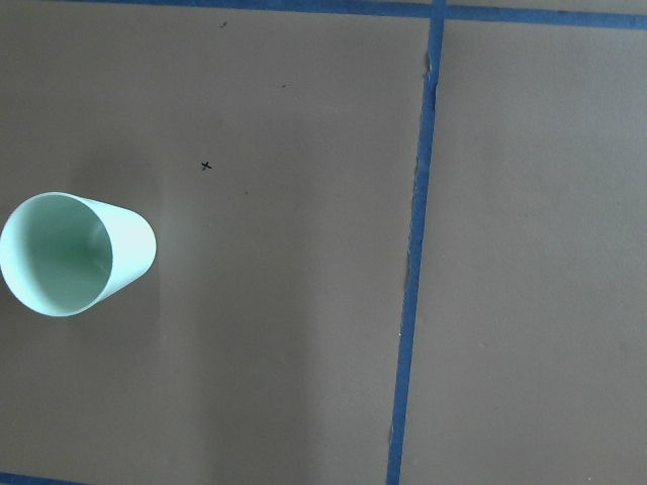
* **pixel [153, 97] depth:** 35.9 centimeters.
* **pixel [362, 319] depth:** 35.7 centimeters.
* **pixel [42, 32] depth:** 36.2 centimeters.
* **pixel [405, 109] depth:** 34.5 centimeters.
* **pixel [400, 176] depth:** 34.8 centimeters.
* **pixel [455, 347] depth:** 35.3 centimeters.
